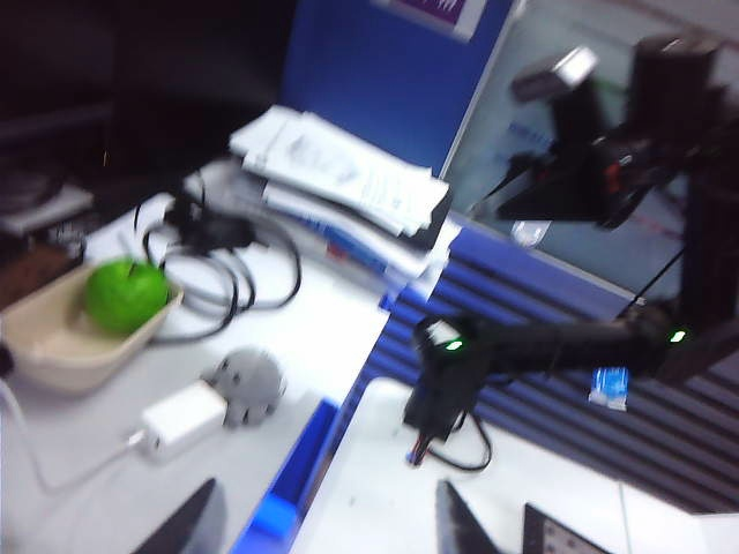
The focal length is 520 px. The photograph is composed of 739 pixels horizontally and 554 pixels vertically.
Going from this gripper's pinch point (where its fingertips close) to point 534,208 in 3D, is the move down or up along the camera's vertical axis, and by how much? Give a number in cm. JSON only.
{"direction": "up", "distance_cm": 9.2}

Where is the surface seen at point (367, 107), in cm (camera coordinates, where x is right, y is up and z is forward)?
(-2.1, 31.3, 96.3)

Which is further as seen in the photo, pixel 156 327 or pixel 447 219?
pixel 447 219

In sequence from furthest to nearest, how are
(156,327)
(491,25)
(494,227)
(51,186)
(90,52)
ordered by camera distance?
1. (494,227)
2. (491,25)
3. (51,186)
4. (90,52)
5. (156,327)

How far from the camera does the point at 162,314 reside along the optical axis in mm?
554

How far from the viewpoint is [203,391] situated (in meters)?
0.517

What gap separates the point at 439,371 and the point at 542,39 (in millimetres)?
607

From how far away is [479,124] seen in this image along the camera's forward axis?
95.7cm

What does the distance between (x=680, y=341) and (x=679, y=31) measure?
0.512 metres

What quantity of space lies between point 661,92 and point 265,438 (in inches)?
18.67

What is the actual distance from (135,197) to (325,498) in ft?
1.773

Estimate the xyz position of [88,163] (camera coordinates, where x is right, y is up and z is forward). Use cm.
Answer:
(-43.5, 17.2, 78.9)

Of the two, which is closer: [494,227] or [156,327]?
[156,327]

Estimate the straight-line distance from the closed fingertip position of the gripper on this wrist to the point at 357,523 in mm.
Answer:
439

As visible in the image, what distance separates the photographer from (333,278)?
814 mm

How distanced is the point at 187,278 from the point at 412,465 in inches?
14.79

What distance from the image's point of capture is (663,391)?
1.090 metres

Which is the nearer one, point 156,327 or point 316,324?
point 156,327

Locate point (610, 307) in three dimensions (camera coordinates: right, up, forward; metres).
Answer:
(0.460, -0.058, 1.048)

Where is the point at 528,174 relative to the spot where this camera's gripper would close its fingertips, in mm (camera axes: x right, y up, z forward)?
(134, 125, 346)

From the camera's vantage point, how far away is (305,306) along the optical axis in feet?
2.415

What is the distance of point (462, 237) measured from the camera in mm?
1072

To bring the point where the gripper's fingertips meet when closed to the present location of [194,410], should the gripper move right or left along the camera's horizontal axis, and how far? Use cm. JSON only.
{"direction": "left", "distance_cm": 16.5}

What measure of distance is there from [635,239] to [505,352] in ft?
1.916

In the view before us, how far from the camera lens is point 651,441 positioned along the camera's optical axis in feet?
3.802

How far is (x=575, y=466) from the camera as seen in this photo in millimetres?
641

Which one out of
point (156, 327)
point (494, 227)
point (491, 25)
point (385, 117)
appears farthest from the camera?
point (494, 227)
